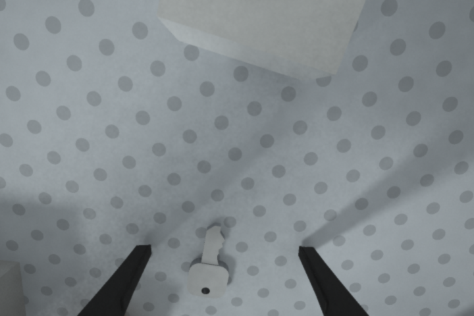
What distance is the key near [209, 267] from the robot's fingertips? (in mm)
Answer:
11 millimetres
